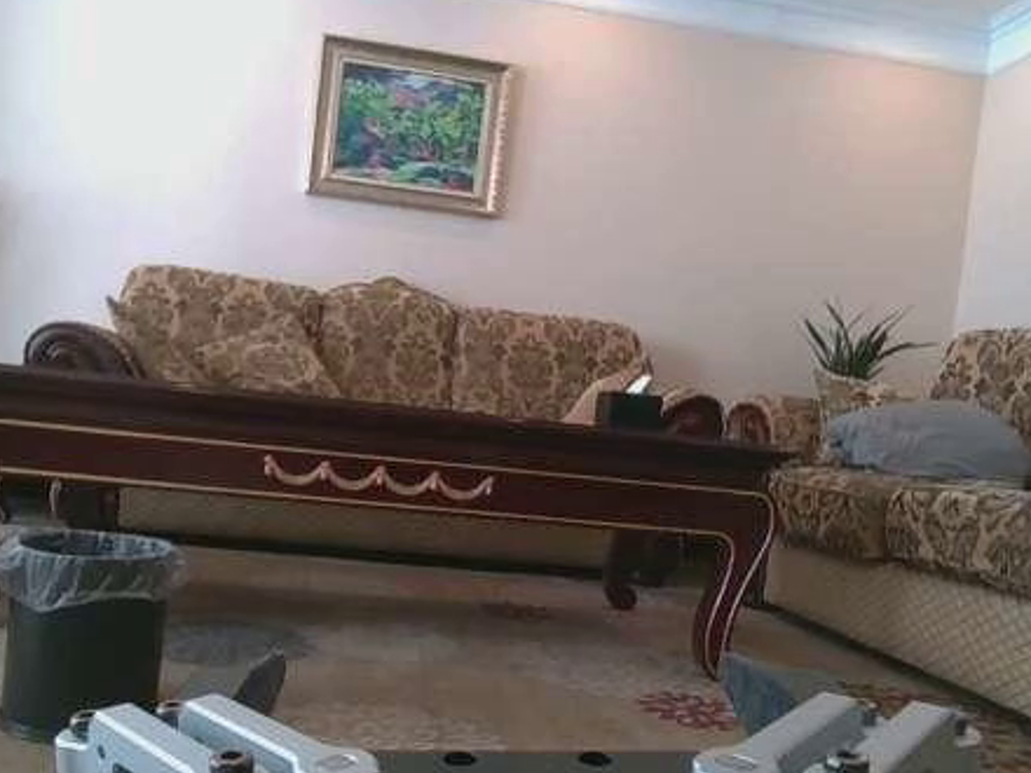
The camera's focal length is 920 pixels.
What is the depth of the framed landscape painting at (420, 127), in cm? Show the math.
Physical size ≈ 77.4 cm
Edges: (318, 114), (503, 139)
Size in pixels = √((503 - 318)² + (139 - 114)²) = 187 px
Depth = focal length × physical size / size in pixels = 920 × 77.4 / 187 = 380.8 cm
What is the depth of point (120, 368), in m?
2.78
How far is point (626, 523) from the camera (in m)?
1.89
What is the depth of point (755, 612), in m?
2.73
